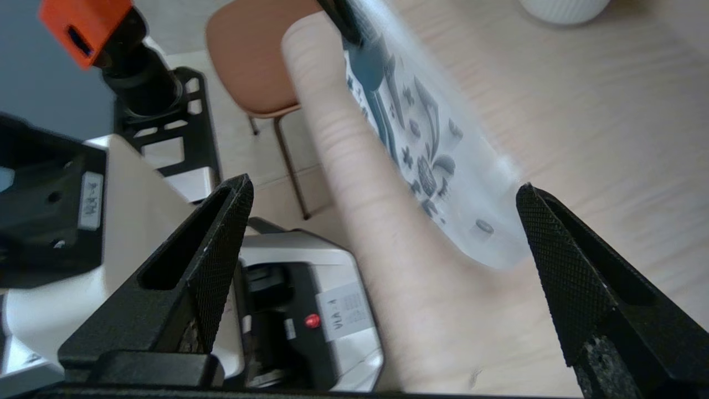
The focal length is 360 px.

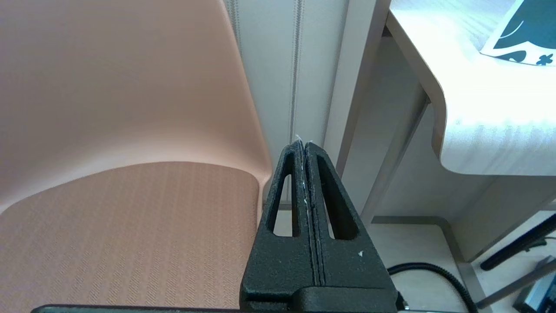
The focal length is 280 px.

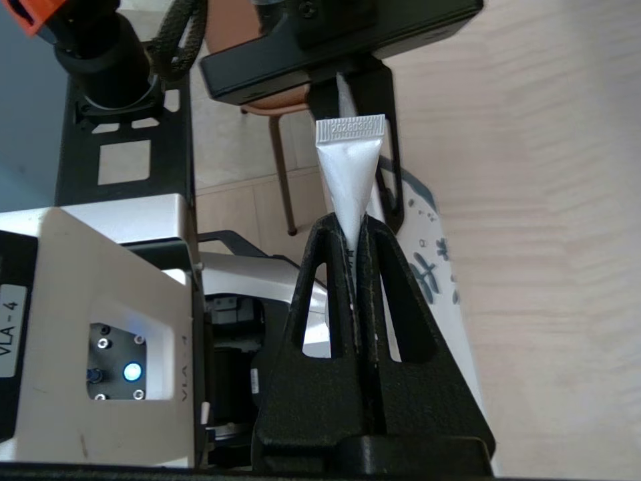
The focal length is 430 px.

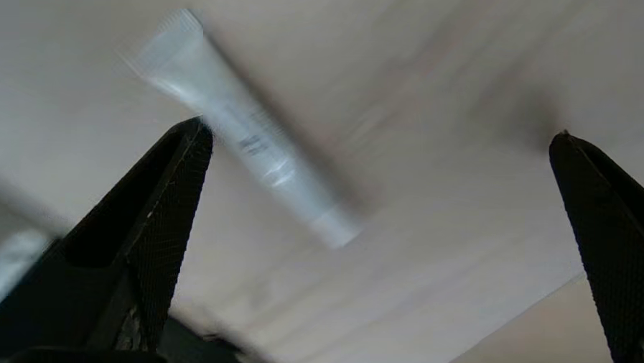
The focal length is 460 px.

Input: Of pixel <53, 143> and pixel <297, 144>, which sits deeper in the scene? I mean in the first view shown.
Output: Pixel <297, 144>
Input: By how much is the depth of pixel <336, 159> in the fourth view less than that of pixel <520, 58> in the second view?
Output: 119 mm
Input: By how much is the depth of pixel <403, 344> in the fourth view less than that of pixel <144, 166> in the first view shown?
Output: 145 mm
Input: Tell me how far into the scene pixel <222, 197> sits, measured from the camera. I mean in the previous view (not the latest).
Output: 1206 mm
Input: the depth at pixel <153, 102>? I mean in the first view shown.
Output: 540 mm
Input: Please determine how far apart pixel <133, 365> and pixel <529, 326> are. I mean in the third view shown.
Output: 366 mm
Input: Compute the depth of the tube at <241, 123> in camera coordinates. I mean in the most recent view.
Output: 124 mm
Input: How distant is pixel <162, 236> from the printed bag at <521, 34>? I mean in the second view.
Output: 506 mm
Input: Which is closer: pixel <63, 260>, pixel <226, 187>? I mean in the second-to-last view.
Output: Pixel <63, 260>
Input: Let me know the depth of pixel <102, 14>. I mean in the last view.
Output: 113 mm
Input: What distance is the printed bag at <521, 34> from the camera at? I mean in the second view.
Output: 246 mm
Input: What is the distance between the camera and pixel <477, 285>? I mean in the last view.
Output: 143 mm
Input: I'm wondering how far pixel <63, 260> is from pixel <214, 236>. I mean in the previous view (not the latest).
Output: 679 mm
